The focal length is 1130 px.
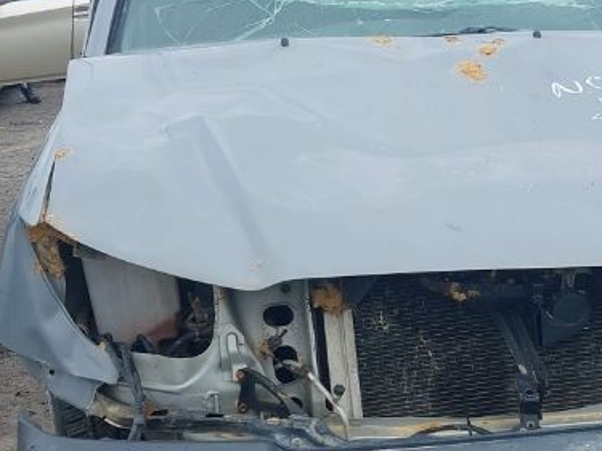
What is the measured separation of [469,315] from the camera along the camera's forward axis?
2474 mm

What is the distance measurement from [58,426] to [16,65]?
307 inches

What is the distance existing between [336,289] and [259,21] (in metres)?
1.36

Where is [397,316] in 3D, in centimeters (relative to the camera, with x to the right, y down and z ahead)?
(21, 20, 246)

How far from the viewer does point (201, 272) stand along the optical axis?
7.57ft

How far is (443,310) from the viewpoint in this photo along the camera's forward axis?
97.3 inches

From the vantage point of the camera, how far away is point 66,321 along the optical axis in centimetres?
238

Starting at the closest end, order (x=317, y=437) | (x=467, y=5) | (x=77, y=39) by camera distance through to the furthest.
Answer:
(x=317, y=437) < (x=467, y=5) < (x=77, y=39)

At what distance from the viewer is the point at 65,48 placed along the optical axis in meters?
9.86

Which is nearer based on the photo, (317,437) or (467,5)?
(317,437)

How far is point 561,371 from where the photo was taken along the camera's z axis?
8.00 ft

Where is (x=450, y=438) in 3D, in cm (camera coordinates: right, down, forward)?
(29, 42, 219)

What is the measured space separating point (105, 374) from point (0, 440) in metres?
1.61

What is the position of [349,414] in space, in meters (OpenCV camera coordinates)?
(0.10, 0.40, 2.39)

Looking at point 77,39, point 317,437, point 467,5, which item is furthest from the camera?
point 77,39

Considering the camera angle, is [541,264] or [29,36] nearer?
[541,264]

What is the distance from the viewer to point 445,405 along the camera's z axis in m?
2.42

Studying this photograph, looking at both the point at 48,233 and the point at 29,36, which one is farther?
the point at 29,36

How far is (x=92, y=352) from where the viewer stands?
2.34m

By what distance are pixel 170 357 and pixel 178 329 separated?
0.35 feet

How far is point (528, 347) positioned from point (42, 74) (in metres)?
8.17

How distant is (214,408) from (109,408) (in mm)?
211

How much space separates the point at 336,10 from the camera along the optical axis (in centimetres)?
359
